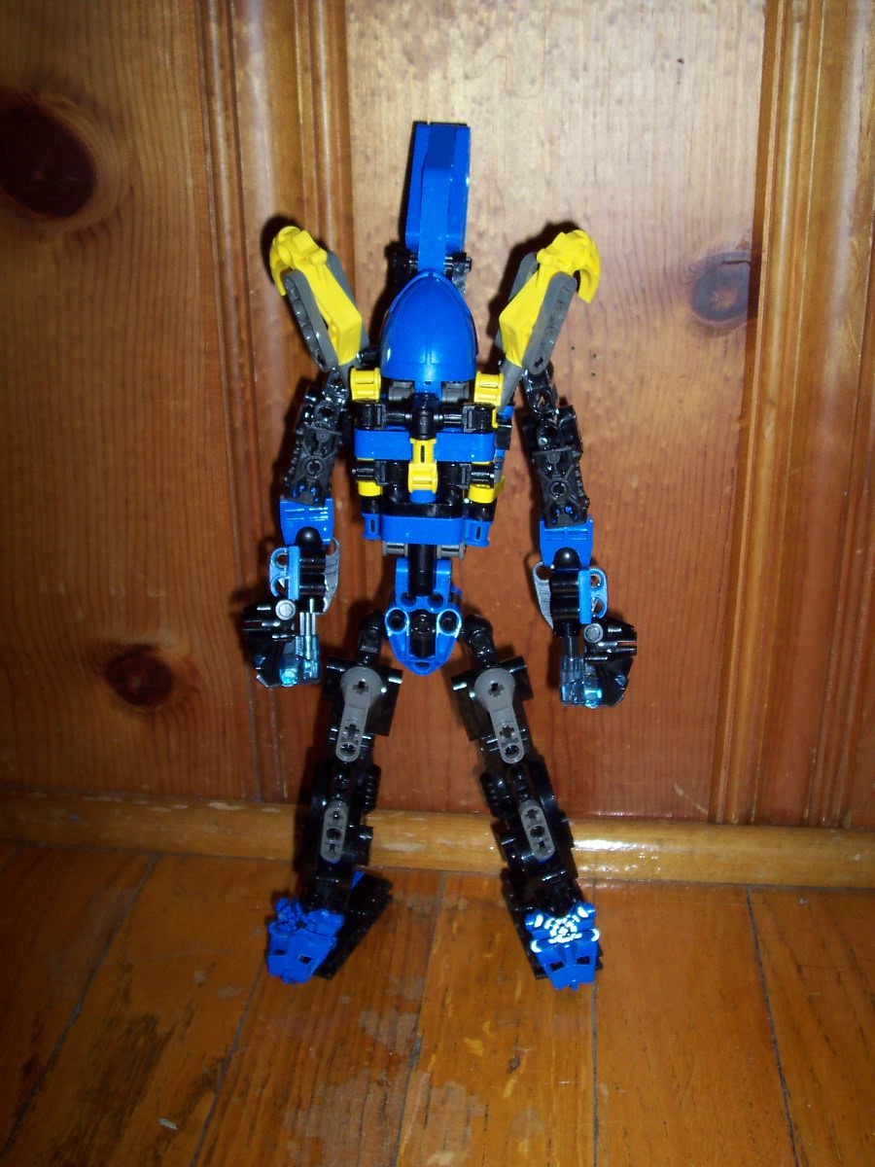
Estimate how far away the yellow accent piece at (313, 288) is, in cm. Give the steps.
Edge pixels: (284, 227), (352, 361)
Real size ≈ 4.4 cm
Size in pixels = √((352 - 284)² + (361 - 227)²) = 150 px
Focal length ≈ 1250 px
Depth = focal length × real size / size in pixels = 1250 × 4.4 / 150 = 36.7 cm
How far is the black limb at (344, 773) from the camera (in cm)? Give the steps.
Edge pixels: (362, 619), (344, 960)
Real size ≈ 11.9 cm
Size in pixels = √((362 - 344)² + (960 - 619)²) = 341 px
Depth = focal length × real size / size in pixels = 1250 × 11.9 / 341 = 43.6 cm
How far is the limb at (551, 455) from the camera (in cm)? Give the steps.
Edge pixels: (538, 373), (571, 525)
Real size ≈ 4.9 cm
Size in pixels = √((571 - 538)² + (525 - 373)²) = 156 px
Depth = focal length × real size / size in pixels = 1250 × 4.9 / 156 = 39.3 cm
